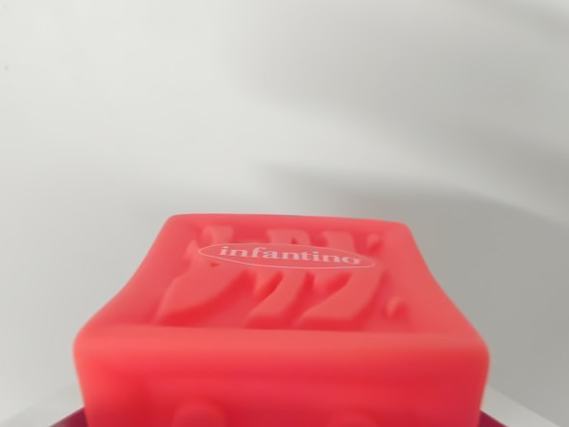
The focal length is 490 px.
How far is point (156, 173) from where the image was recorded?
0.600 feet

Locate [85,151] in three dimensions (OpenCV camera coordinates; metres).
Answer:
(-0.072, -0.023, 0.181)

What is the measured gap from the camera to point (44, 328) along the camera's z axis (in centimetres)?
20.1

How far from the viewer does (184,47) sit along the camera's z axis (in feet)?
0.560

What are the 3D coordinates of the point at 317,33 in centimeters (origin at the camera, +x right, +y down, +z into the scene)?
(1.1, -6.1, 16.9)

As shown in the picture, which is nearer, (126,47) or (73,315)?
(126,47)

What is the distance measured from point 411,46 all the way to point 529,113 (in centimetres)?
4.8

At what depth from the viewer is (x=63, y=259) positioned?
193 millimetres

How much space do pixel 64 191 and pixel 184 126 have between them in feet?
0.169

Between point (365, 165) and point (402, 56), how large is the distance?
3.9 centimetres

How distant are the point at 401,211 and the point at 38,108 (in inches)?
5.35

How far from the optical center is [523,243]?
0.187m

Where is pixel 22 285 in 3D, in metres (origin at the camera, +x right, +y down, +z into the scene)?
(-0.102, 0.028, 0.196)

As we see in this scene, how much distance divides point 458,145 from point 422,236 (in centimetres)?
3.6

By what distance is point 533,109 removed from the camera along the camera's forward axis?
0.569 ft

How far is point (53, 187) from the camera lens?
18.5 centimetres

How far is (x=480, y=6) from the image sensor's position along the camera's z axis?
0.165m

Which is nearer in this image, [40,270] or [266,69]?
[266,69]

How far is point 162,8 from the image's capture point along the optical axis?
0.167 m

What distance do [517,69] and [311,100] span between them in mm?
72
